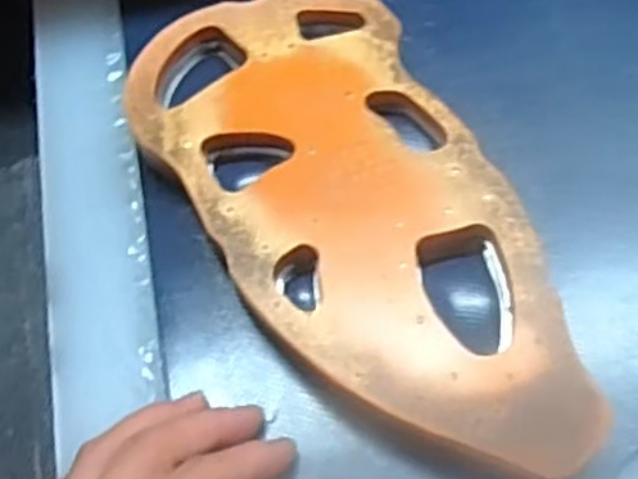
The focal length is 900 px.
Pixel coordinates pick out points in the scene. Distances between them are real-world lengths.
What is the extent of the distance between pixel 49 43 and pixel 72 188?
0.270 feet

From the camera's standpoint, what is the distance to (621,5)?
41.4 cm

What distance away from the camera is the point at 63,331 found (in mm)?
352

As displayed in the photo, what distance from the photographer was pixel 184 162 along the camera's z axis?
354mm

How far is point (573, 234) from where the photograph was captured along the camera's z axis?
35.7 cm

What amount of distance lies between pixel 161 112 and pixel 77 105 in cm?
5.8

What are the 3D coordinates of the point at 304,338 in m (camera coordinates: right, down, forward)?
(-0.005, 0.035, 0.317)

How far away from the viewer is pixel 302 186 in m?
0.347

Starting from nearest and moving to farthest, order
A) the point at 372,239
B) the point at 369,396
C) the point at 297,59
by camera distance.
the point at 369,396, the point at 372,239, the point at 297,59

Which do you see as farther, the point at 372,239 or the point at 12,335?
the point at 12,335

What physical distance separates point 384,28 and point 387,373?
0.153m

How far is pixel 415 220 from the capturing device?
33.7 centimetres

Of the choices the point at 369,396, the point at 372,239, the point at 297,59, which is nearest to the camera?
the point at 369,396

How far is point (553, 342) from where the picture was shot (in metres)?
0.312

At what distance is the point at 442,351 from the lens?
312mm

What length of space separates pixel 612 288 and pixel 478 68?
0.389 feet

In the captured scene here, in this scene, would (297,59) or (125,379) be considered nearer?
(125,379)

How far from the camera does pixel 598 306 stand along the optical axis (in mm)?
341

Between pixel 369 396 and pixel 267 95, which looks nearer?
pixel 369 396

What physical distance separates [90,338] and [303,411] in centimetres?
8.7

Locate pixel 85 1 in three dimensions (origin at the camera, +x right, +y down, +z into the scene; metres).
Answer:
(-0.110, -0.112, 0.431)

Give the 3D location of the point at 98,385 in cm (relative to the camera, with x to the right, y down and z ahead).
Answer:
(-8.1, 5.4, 33.9)

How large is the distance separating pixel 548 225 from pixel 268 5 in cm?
15.3
